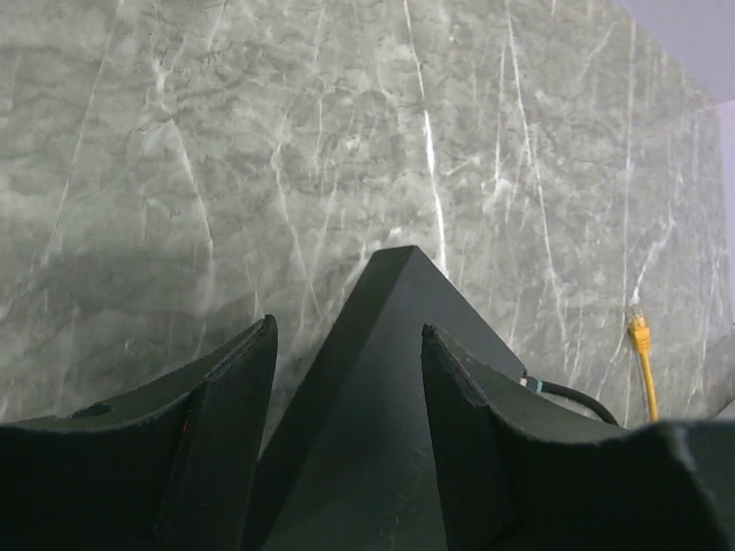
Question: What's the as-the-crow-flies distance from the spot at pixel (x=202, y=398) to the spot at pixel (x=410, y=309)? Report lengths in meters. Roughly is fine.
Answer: 0.11

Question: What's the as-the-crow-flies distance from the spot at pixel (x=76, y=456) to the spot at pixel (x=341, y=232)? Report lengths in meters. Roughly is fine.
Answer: 0.15

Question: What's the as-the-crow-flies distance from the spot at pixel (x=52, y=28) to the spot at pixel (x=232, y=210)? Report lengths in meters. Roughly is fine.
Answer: 0.07

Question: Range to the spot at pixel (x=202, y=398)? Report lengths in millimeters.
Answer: 85

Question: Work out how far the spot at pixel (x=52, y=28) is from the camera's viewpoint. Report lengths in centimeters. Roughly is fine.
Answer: 13

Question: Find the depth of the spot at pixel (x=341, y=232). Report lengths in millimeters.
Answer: 190

